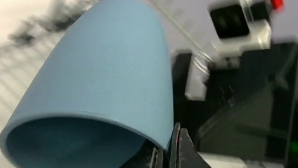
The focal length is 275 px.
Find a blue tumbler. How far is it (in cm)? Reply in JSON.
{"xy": [98, 83], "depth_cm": 11.1}
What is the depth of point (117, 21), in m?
0.146
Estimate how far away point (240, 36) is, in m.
0.289
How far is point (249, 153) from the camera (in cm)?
19.8
